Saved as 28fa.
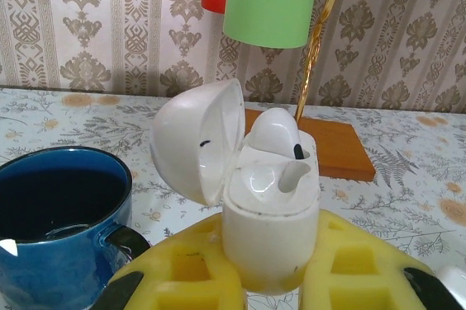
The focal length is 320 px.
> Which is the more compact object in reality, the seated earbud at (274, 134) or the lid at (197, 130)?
the seated earbud
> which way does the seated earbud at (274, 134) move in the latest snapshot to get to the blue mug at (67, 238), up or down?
down
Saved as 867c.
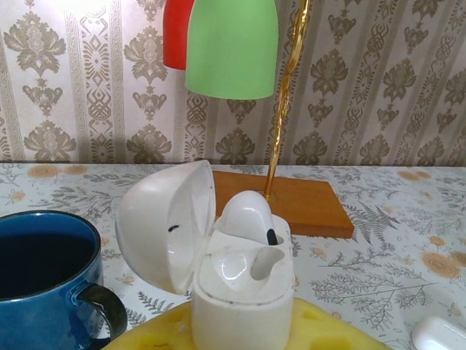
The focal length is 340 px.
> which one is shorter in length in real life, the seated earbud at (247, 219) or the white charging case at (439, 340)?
the seated earbud
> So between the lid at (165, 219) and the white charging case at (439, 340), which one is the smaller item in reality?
the lid
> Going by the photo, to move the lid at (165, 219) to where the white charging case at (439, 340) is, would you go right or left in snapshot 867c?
right
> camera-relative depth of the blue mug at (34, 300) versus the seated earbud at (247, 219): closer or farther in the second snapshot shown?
farther
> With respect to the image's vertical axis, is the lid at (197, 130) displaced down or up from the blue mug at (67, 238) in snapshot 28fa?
up
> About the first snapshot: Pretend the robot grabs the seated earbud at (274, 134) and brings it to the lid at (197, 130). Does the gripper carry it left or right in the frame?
left
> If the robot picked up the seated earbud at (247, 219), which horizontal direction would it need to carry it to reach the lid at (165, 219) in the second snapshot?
left
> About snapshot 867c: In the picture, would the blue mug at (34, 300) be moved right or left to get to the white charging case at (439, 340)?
right
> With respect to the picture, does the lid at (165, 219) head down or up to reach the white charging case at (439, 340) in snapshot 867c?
down
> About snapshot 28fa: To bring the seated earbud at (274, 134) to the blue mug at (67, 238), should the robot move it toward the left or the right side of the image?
left
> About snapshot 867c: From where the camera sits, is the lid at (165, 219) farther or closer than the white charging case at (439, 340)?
closer
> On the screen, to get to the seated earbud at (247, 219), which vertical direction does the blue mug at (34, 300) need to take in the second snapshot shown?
up
